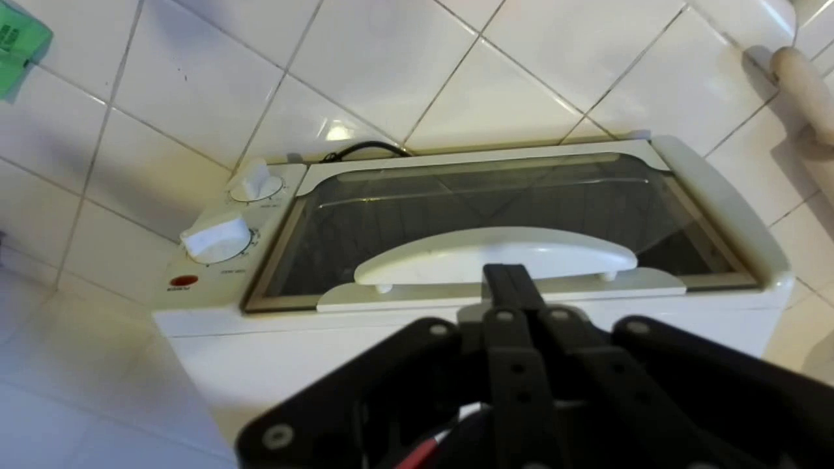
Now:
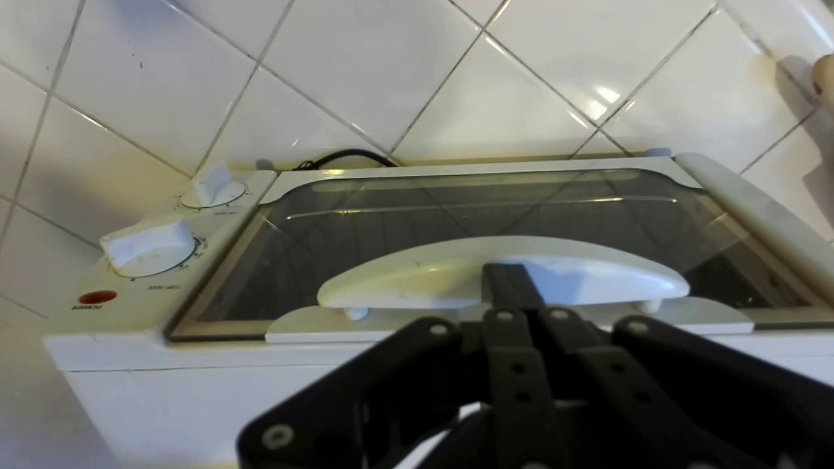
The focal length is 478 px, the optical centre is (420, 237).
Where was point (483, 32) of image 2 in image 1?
[480, 37]
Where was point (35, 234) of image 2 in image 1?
[101, 223]
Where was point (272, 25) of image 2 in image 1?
[297, 39]
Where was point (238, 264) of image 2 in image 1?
[286, 249]
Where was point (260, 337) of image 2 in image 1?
[313, 308]
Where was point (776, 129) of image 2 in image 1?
[745, 110]
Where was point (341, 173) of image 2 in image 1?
[362, 164]
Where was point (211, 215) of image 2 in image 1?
[258, 208]
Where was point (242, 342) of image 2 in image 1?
[299, 312]
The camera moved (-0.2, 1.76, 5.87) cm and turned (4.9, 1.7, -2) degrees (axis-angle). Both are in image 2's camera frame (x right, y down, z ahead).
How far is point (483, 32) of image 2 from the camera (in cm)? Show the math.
Match in image 1: (480, 37)
Lens distortion: small
With the camera's turn undone = (480, 37) rotated by (-4.9, -1.7, 2) degrees = (470, 86)
Disparity in y = 86 − 32 = 54 px
Pixels from centre = 86 − 237 = -151 px
Depth = (focal length × move down − pixels from centre × move ahead) ÷ disparity = (478 × 1.76 − (-151) × 5.87) ÷ 54 = (841.28 − (-886.37)) ÷ 54 = 1727.65 ÷ 54 = 32.0 cm
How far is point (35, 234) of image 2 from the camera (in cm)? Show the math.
Match in image 1: (101, 223)
Lens distortion: small
With the camera's turn undone = (101, 223) rotated by (-4.9, -1.7, 2) degrees = (80, 252)
Disparity in x = 80 − 35 = 45 px
Pixels from centre = 80 − 420 = -340 px
Depth = (focal length × move right − pixels from centre × move ahead) ÷ disparity = (478 × (-0.2) − (-340) × 5.87) ÷ 45 = (-95.6 − (-1995.8)) ÷ 45 = 1900.2 ÷ 45 = 42.2 cm
